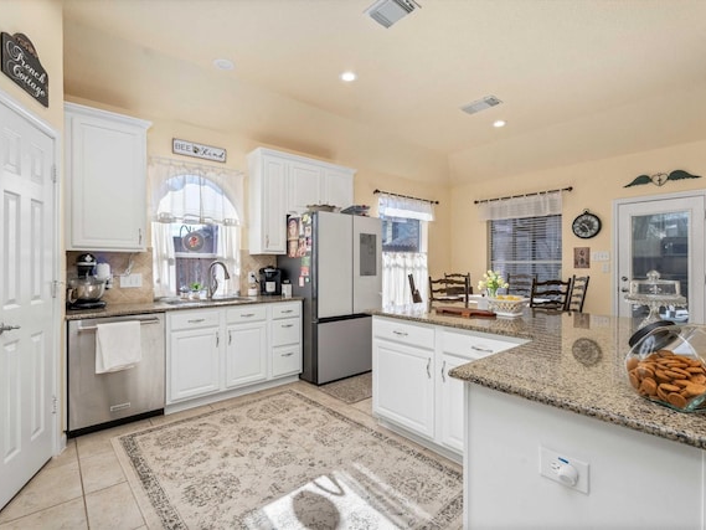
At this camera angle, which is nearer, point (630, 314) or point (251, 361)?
point (251, 361)

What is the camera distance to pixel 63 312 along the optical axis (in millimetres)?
2618

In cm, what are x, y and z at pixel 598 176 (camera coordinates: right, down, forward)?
(336, -120, 497)

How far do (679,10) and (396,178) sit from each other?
364 cm

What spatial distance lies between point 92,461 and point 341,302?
7.97 feet

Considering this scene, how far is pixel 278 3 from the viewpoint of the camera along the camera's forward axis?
2475 millimetres

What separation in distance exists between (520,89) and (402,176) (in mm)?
2345

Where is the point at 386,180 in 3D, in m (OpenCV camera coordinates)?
(0.52, -1.30, 5.64)

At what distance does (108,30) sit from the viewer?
9.14 ft

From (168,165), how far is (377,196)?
112 inches

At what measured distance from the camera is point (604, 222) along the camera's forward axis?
490 centimetres

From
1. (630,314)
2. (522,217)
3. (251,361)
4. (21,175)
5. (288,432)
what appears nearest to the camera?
(21,175)

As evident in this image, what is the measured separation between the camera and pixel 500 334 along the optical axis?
1967 millimetres

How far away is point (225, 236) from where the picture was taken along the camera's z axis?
13.5 feet

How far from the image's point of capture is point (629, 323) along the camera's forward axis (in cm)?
214

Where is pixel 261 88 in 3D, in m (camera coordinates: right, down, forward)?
(-0.92, -1.77, 3.71)

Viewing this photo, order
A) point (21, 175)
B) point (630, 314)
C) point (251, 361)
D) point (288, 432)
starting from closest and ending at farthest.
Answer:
1. point (21, 175)
2. point (288, 432)
3. point (251, 361)
4. point (630, 314)

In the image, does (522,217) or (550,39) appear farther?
(522,217)

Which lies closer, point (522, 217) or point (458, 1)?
point (458, 1)

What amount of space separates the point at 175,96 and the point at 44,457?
304 cm

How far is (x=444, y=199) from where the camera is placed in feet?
21.4

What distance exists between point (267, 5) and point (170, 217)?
2114 millimetres

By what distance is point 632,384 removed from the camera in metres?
0.98
